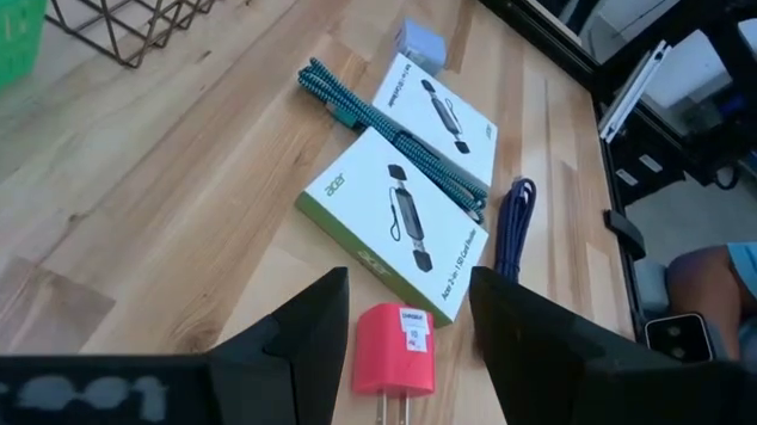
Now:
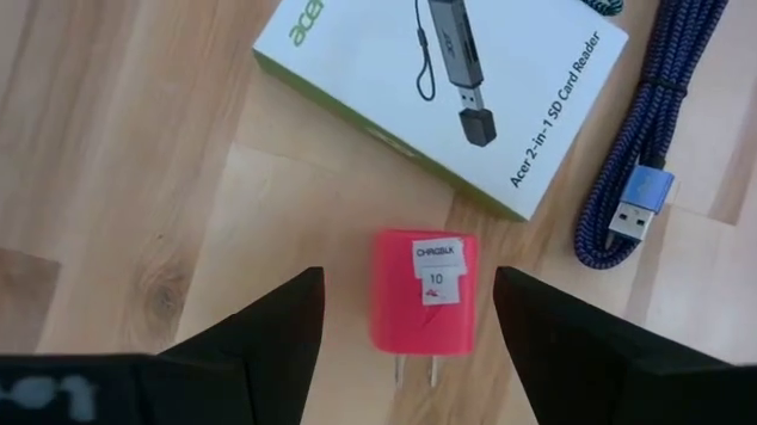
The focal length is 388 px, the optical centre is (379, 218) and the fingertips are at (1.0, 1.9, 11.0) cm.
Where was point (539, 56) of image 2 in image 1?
[449, 233]
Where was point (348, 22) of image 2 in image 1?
[356, 192]
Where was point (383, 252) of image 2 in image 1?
[379, 315]
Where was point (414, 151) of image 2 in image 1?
[388, 267]
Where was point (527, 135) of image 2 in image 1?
[447, 271]
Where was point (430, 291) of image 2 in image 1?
[411, 341]
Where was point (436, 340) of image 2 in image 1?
[415, 377]
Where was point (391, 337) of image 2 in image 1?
[388, 373]
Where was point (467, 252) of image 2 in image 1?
[429, 321]
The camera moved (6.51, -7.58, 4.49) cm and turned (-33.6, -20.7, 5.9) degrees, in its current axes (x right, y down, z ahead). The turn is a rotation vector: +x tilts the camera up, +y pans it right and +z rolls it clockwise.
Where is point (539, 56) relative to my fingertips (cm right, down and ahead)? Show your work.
In image 1: (449, 233)
Lens distortion: small
Corrected for the turn = (449, 233) rotated by (33.6, 20.7, -5.9) degrees = (635, -62)
Shift in y = -62 − 56 = -118 px
Pixels from centre = -62 − 218 = -280 px
Depth = (focal length × move down − pixels from centre × move ahead) ÷ shift = (388 × (-7.58) − (-280) × 4.49) ÷ (-118) = (-2941.04 − (-1257.2)) ÷ (-118) = -1683.84 ÷ (-118) = 14.3 cm
Right of the camera = (x − centre x) × depth ÷ focal length = (539 − 379) × 14.3 ÷ 388 = 5.9 cm
Down from the camera = (y − centre y) × depth ÷ focal length = (56 − 218) × 14.3 ÷ 388 = -6.0 cm
Offset = (right, down, depth) − fingertips = (5.9, -6.0, 14.3) − (1.0, 1.9, 11.0) = (4.9, -7.9, 3.3) cm
Is that point where the fingertips would close? no
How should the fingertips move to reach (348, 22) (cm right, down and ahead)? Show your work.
In image 1: (356, 192)
Lens distortion: small
Corrected for the turn = (356, 192) rotated by (33.6, 20.7, -5.9) degrees = (499, -96)
Shift in x = 499 − 348 = 151 px
Pixels from centre = 499 − 379 = 120 px
Depth = (focal length × move right − pixels from centre × move ahead) ÷ shift = (388 × 6.51 − 120 × 4.49) ÷ 151 = (2525.88 − 538.8) ÷ 151 = 1987.08 ÷ 151 = 13.2 cm
Right of the camera = (x − centre x) × depth ÷ focal length = (348 − 379) × 13.2 ÷ 388 = -1.1 cm
Down from the camera = (y − centre y) × depth ÷ focal length = (22 − 218) × 13.2 ÷ 388 = -6.7 cm
Offset = (right, down, depth) − fingertips = (-1.1, -6.7, 13.2) − (1.0, 1.9, 11.0) = (-2.1, -8.6, 2.2) cm
Is that point where the fingertips would close? no
